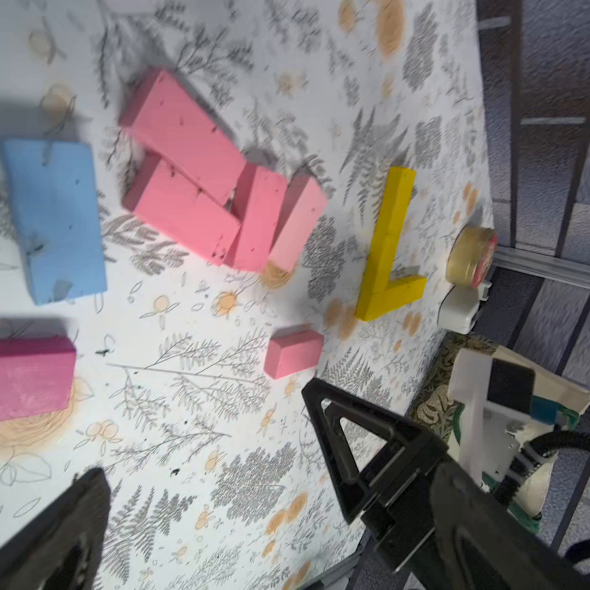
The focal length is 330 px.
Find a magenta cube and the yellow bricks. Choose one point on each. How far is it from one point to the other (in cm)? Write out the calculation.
Magenta cube: at (27, 378), depth ≈ 14.0 cm
Yellow bricks: at (389, 245), depth ≈ 33.8 cm
Gap across the image ≈ 24.0 cm
Depth gap = 33.8 - 14.0 = 19.8 cm
Total distance = √(gap across the image² + depth gap²) = √(24.0² + 19.8²) = 31.1 cm
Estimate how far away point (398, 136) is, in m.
0.313
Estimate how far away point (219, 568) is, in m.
0.335
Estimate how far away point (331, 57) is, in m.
0.223
